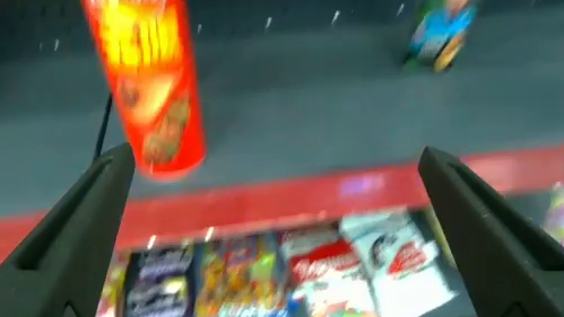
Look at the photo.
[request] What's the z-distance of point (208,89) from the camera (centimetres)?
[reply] 41.4cm
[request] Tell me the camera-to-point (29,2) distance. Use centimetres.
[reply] 44.0cm
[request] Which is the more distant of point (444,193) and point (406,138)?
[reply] point (406,138)
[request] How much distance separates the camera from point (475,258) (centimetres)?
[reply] 10.0cm
